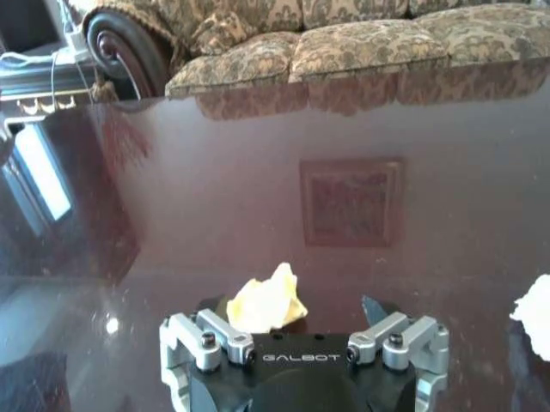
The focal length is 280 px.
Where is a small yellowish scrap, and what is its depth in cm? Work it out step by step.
Pixel: (268, 300)
Edges: (252, 279), (277, 328)
Apparent size = √((277 - 252)² + (328 - 279)²) = 55 px
True size ≈ 4.3 cm
Depth = focal length · true size / apparent size = 280 · 4.3 / 55 = 21.9 cm
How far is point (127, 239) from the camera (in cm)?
34.8
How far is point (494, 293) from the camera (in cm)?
23.5
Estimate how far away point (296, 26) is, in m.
1.502
